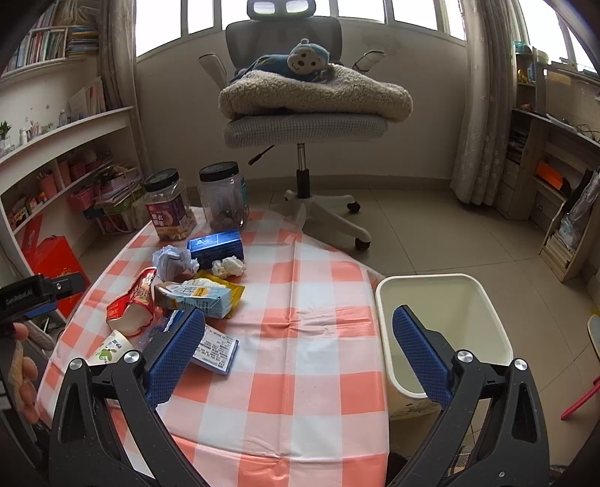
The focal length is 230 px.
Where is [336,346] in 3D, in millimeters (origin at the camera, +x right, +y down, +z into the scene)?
(49, 139, 292)

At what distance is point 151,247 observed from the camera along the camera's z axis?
20.38 inches

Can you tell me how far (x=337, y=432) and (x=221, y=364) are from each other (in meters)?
0.168

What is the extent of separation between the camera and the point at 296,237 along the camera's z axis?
49.8 centimetres

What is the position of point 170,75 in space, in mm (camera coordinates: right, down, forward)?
(-773, -1009, 928)

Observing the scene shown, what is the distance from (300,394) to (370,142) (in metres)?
1.317

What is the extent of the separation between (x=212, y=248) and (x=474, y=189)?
1.395m

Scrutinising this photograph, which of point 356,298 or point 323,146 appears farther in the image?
point 323,146

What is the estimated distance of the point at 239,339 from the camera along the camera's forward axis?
1.007 ft

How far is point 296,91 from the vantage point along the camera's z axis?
0.483 m

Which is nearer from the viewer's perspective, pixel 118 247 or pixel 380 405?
pixel 380 405

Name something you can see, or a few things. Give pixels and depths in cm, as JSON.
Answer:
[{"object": "office chair", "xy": [303, 124], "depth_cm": 50.9}, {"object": "cream bin", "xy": [442, 322], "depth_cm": 40.9}, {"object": "small carton", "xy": [217, 350], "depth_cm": 27.0}]

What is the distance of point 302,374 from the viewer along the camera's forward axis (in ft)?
0.854

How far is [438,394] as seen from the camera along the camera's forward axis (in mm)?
58

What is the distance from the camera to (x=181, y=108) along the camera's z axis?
1.066 meters

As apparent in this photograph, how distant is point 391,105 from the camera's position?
525 millimetres

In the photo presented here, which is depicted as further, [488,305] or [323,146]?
[323,146]

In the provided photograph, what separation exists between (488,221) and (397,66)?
3.404ft
